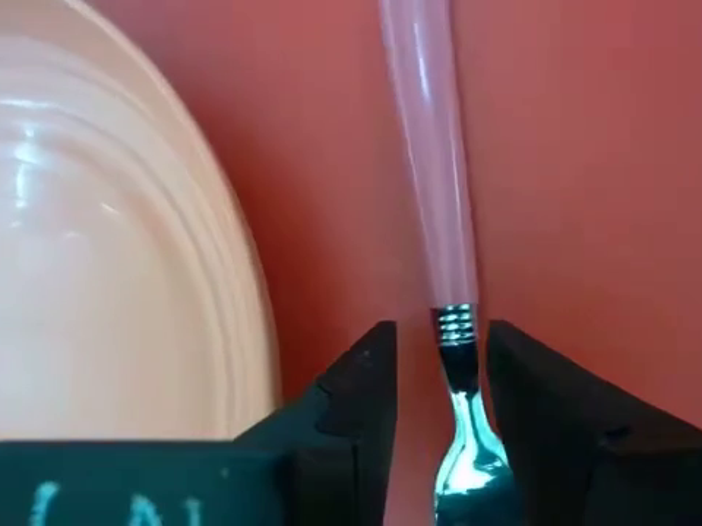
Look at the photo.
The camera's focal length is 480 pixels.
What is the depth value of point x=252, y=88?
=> 0.150 m
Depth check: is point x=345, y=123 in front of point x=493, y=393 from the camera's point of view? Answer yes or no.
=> no
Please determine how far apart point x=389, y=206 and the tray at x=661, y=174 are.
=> 0.069 m
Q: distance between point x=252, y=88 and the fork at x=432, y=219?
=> 0.073 m
